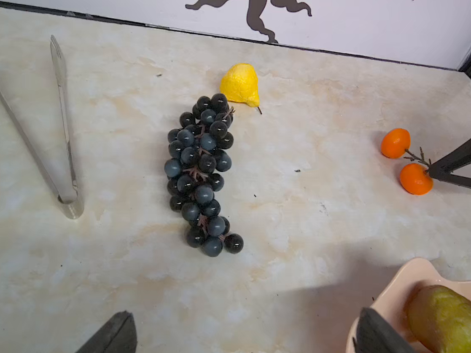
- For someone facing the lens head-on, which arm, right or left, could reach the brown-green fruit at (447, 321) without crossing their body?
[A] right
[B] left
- B
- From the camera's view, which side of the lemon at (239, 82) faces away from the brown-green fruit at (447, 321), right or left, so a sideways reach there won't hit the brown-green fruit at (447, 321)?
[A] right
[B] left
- B
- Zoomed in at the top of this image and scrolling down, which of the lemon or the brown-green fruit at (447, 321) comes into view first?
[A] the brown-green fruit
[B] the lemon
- B
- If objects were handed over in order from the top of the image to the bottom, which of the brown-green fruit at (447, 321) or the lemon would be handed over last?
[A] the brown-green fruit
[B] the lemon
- A
